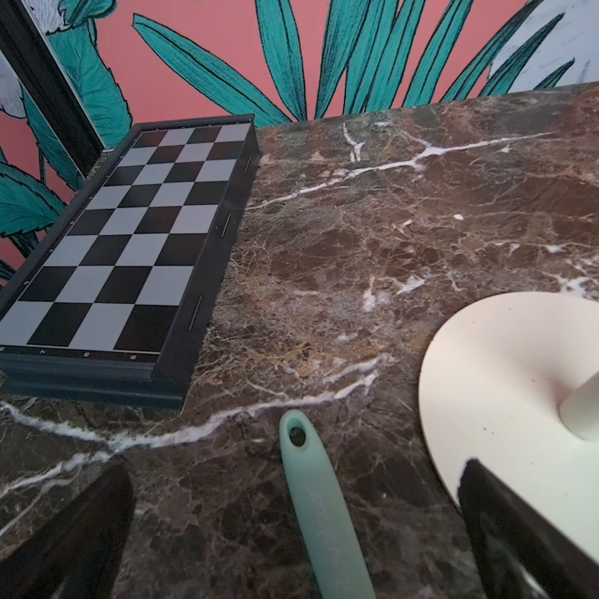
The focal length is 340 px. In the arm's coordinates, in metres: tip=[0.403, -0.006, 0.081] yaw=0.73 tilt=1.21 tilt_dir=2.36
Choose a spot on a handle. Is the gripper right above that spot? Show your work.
Handle: at (326, 527)
Going straight down, the gripper lands at: (313, 521)
Gap right in the picture ≈ 0.005 m
Gap up in the picture ≈ -0.002 m
Picture right, in the arm's axes = (cos(yaw), sin(yaw)) = (cos(0.73), sin(0.73)) = (0.745, 0.667)
Picture up, in the arm's axes = (-sin(yaw), cos(yaw)) = (-0.667, 0.745)
Move = gap right × picture right + gap up × picture up = 0.005 × (0.745, 0.667) + (-0.002) × (-0.667, 0.745) = (0.005, 0.002) m
Goal = tip + move = (0.403, -0.006) + (0.005, 0.002) = (0.408, -0.004) m
Distance to move = √(0.005² + 0.002²) = 0.005 m
Lined up (within 0.02 m)? 0.005 < 0.02, so yes
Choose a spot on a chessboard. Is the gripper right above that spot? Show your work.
Chessboard: at (107, 300)
Going straight down, the gripper lands at: (313, 521)
Gap right in the picture ≈ -0.113 m
Gap up in the picture ≈ 0.101 m
Picture right, in the arm's axes = (cos(yaw), sin(yaw)) = (cos(0.73), sin(0.73)) = (0.745, 0.667)
Picture up, in the arm's axes = (-sin(yaw), cos(yaw)) = (-0.667, 0.745)
Move = gap right × picture right + gap up × picture up = -0.113 × (0.745, 0.667) + 0.101 × (-0.667, 0.745) = (-0.152, 0.000) m
Goal = tip + move = (0.403, -0.006) + (-0.152, 0.000) = (0.251, -0.006) m
Distance to move = √((-0.152)² + 0.000²) = 0.152 m
Lined up (within 0.02 m)? 0.152 ≥ 0.02, so no
